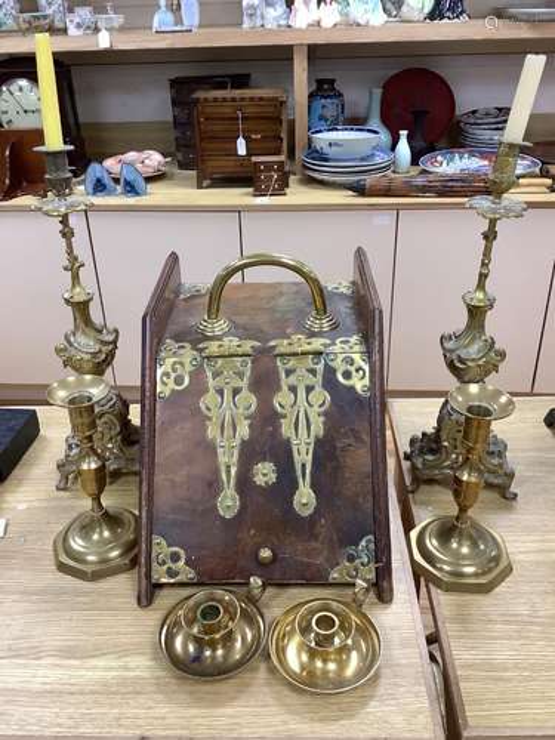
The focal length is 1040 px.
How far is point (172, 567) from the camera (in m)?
1.454
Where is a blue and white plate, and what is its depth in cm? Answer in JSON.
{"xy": [472, 162], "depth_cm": 291.2}
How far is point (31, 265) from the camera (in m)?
2.945
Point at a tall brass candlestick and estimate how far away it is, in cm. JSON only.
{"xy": [471, 350], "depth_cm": 157.0}
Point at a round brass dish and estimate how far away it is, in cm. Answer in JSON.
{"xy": [326, 646], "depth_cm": 133.7}
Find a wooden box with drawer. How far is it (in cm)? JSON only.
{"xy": [234, 125], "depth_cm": 282.5}
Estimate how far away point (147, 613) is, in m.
1.430
